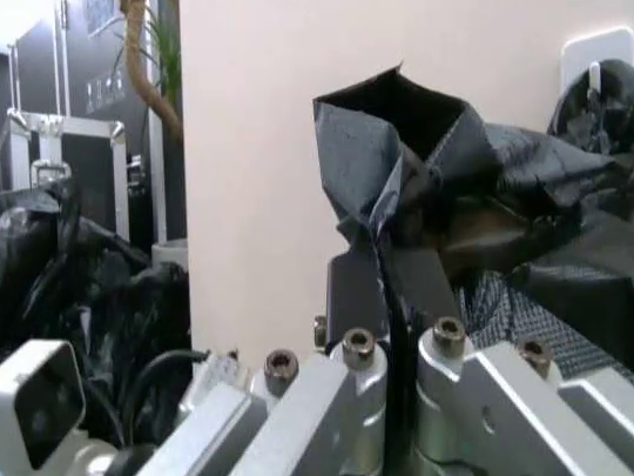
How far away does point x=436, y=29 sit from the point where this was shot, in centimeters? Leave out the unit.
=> 38.9
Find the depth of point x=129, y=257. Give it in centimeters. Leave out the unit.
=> 96.4
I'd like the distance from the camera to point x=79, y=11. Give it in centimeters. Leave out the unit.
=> 162.1
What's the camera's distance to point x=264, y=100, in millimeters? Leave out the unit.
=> 554
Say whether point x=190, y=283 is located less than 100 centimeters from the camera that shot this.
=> yes
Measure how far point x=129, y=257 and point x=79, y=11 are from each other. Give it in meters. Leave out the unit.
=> 1.121
